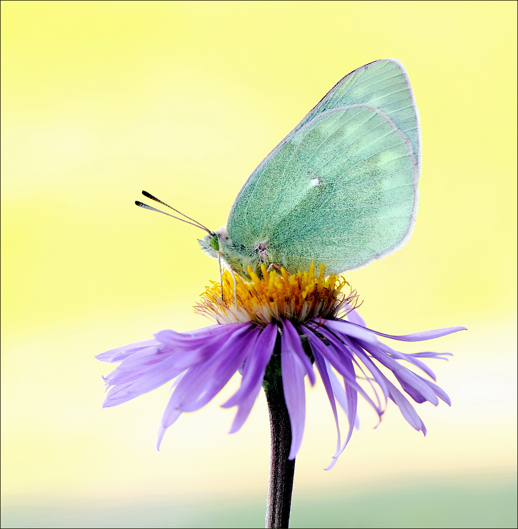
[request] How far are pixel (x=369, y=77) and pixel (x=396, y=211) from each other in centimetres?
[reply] Around 1.5 cm.
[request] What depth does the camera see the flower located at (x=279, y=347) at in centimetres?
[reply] It's 7.6 cm away.
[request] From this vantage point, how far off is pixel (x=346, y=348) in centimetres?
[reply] Estimated at 7.7 cm.
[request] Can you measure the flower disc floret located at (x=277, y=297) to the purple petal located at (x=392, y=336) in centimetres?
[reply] About 1.2 cm, straight-line.
